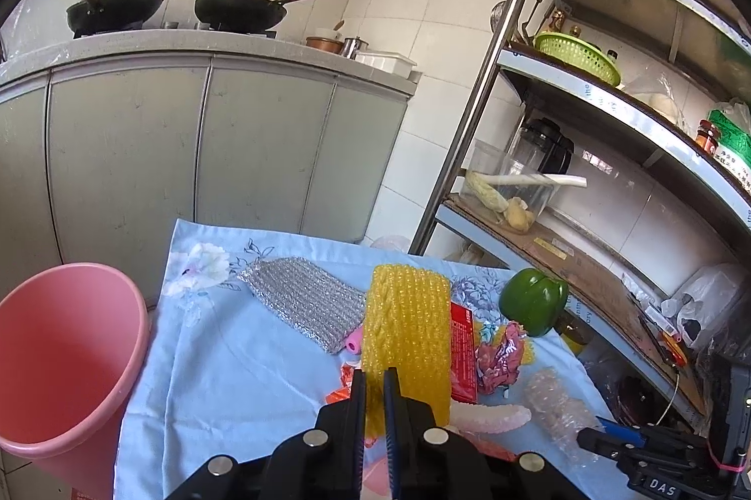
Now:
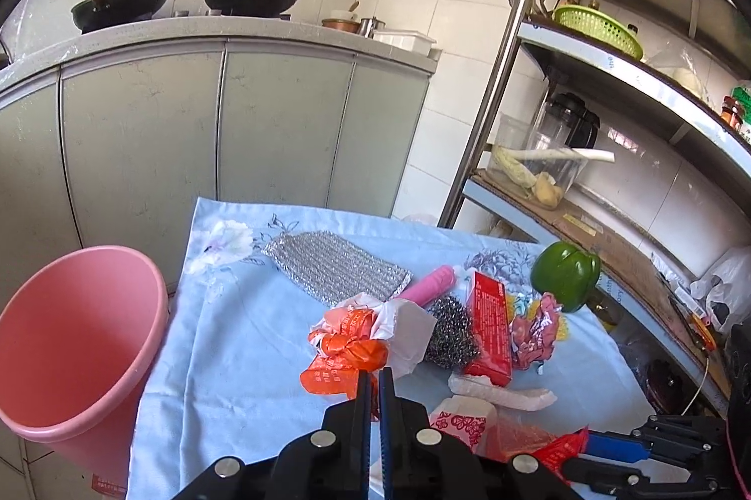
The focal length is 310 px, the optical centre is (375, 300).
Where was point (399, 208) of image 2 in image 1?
[372, 230]
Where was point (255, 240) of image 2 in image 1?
[232, 264]
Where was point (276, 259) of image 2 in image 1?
[252, 285]
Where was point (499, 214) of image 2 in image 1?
[470, 239]
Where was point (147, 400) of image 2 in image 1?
[129, 420]
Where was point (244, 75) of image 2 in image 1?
[227, 92]
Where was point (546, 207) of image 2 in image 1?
[517, 231]
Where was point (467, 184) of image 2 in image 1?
[440, 209]
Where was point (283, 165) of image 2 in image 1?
[260, 184]
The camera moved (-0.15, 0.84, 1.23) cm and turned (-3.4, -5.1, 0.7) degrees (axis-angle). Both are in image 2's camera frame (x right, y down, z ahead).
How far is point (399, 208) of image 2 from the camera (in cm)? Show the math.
In image 1: (372, 230)
Lens distortion: small
Without the rotation = (372, 230) rotated by (3.4, 5.1, -0.7) degrees = (399, 210)
Parallax in y = 210 - 208 = 2 px, too small to triangulate
Depth by eye ≈ 131.3 cm
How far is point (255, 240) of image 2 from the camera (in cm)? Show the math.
In image 1: (232, 264)
Lens distortion: too large to triangulate
Depth by eye ≈ 30.8 cm
